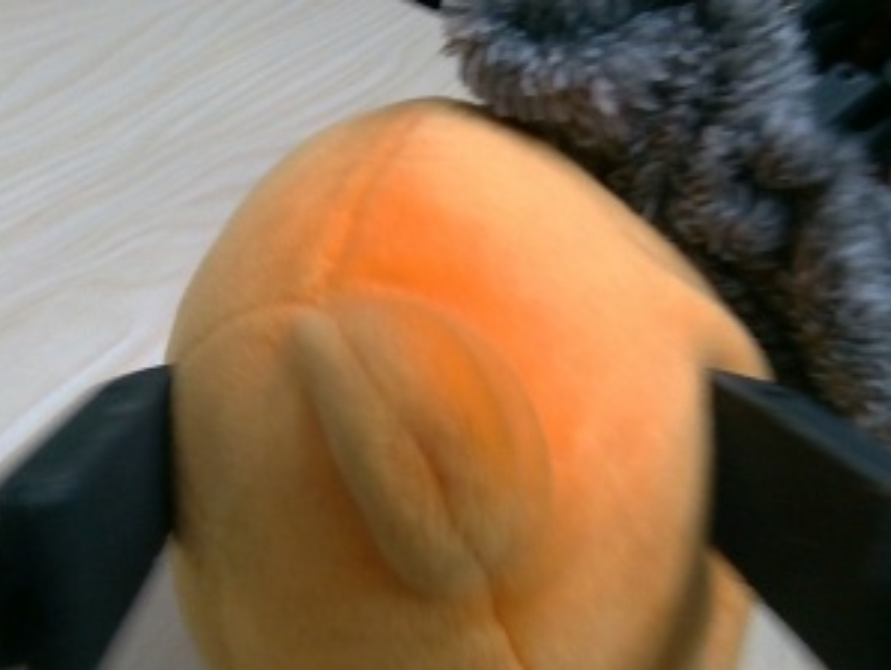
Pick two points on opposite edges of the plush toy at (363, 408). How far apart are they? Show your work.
Physical span ≈ 6.8 cm
Opposite edges: (171, 408), (707, 408)
Span in pixels = 707 − 171 = 536 px
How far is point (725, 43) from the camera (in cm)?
9.1
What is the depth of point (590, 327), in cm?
7.8
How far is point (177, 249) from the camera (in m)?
0.222
